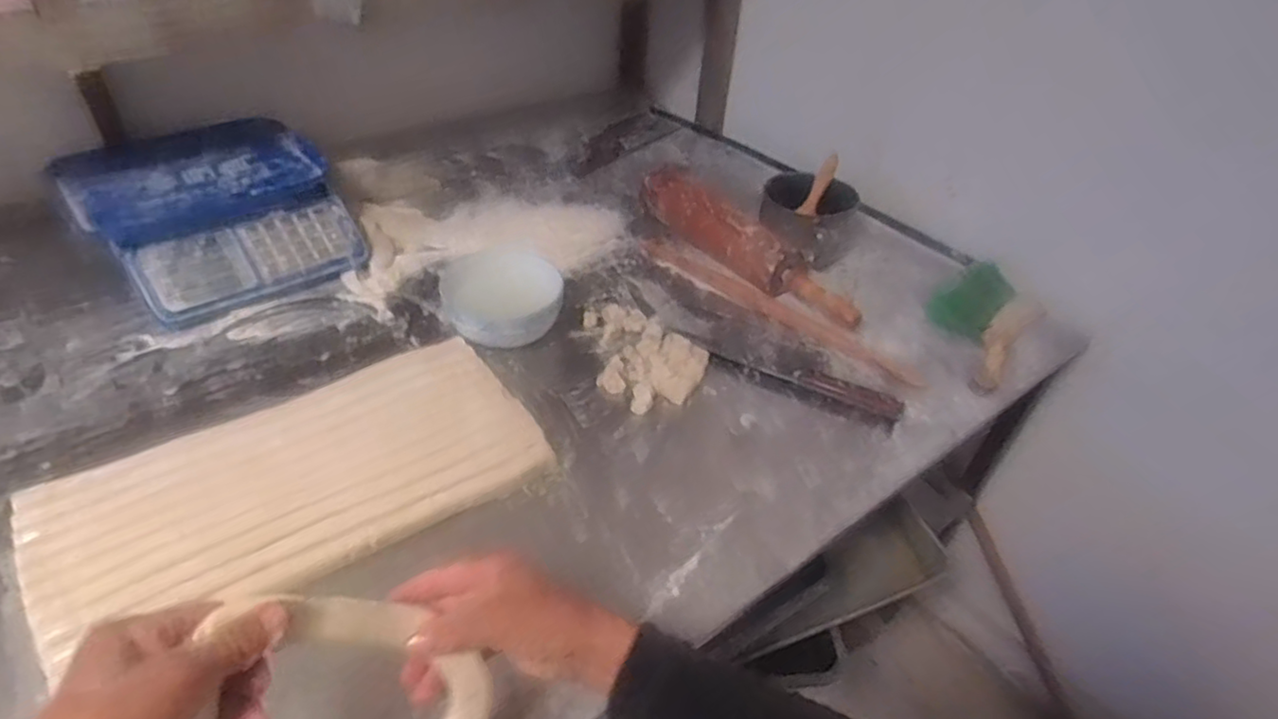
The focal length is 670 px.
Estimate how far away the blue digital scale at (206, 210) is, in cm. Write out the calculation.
Edges: (84, 231), (325, 157)
Physical size ≈ 34.9 cm
Size in the image = √((325 − 84)² + (231 − 157)²) = 252 px
Depth = focal length × physical size ÷ size in the image = 670 × 34.9 ÷ 252 = 92.8 cm
